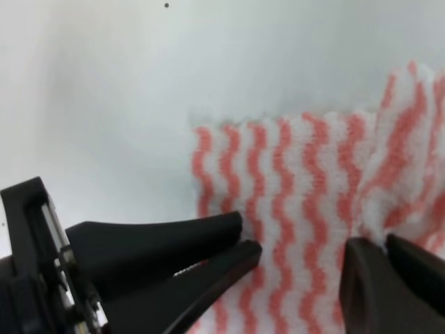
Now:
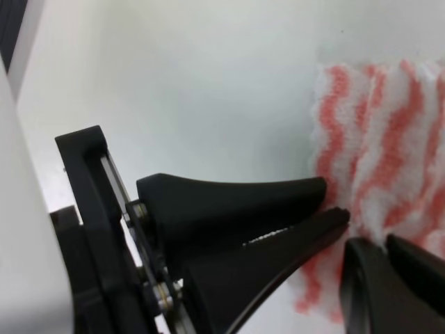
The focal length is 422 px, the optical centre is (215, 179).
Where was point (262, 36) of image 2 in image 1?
[161, 105]
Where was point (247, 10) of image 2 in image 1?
[148, 84]
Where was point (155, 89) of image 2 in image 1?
[81, 151]
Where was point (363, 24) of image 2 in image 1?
[233, 94]
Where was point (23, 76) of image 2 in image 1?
out of view
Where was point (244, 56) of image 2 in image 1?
[148, 122]
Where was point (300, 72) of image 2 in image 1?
[191, 134]
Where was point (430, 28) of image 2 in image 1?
[280, 95]
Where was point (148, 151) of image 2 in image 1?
[78, 205]
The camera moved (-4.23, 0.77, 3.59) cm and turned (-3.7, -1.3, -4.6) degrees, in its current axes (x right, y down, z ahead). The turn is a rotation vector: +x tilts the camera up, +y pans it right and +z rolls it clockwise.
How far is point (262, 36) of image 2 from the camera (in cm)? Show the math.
Match in image 1: (161, 105)
Lens distortion: small
Without the rotation = (161, 105) rotated by (3.7, 1.3, 4.6) degrees = (177, 73)
Parallax in x = 177 - 262 = -85 px
Pixels from centre = 177 - 215 = -38 px
Depth = (focal length * move right - pixels from centre * move ahead) / parallax = (422 * (-4.23) - (-38) * 3.59) / (-85) = (-1785.06 - (-136.42)) / (-85) = -1648.64 / (-85) = 19.4 cm
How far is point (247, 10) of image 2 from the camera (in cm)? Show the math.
Match in image 1: (148, 84)
Lens distortion: small
Without the rotation = (148, 84) rotated by (3.7, 1.3, 4.6) degrees = (166, 50)
Parallax in x = 166 - 247 = -81 px
Pixels from centre = 166 - 215 = -49 px
Depth = (focal length * move right - pixels from centre * move ahead) / parallax = (422 * (-4.23) - (-49) * 3.59) / (-81) = (-1785.06 - (-175.91)) / (-81) = -1609.15 / (-81) = 19.9 cm
